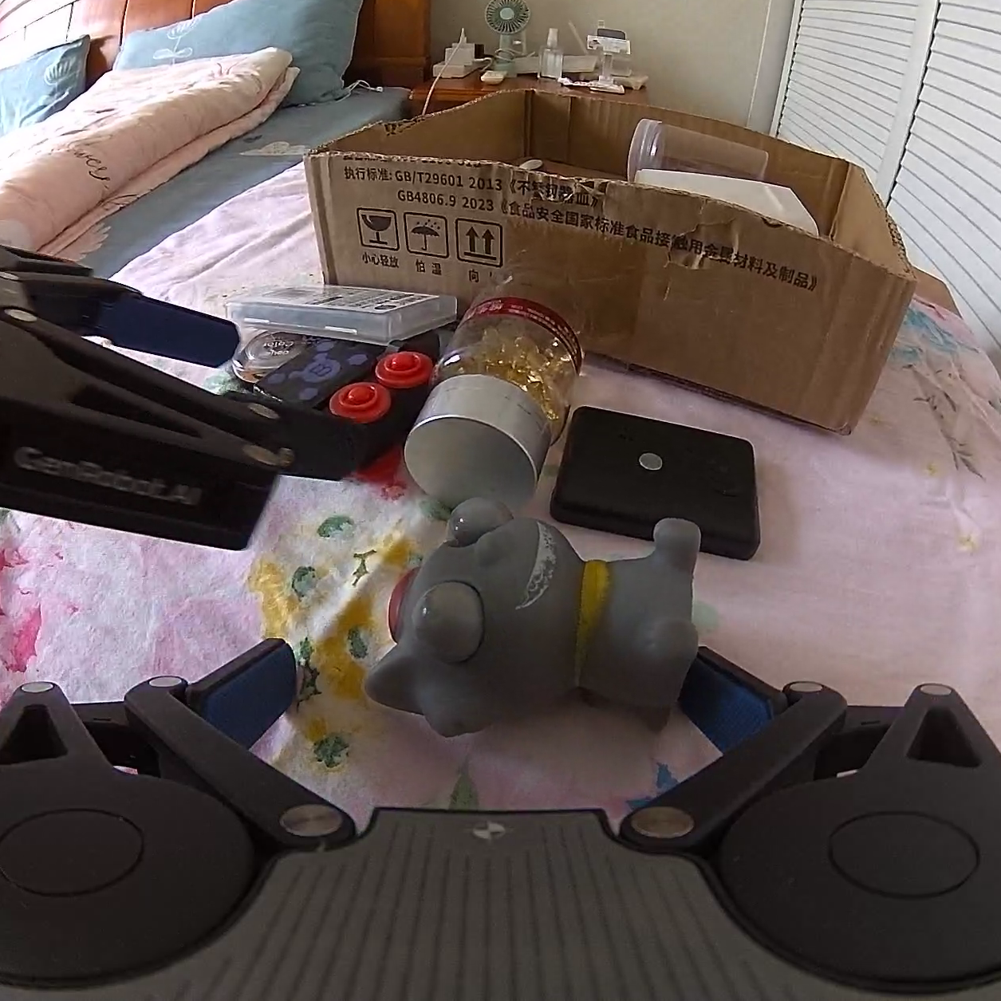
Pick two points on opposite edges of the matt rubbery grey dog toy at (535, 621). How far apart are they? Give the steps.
Actual span ≈ 4.4 cm
Edges: (526, 718), (545, 522)
Span in pixels = sqrt((545 - 526)^2 + (718 - 522)^2) = 197 px
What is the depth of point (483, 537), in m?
0.131
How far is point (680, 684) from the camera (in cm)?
12.0
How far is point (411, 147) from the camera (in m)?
0.279
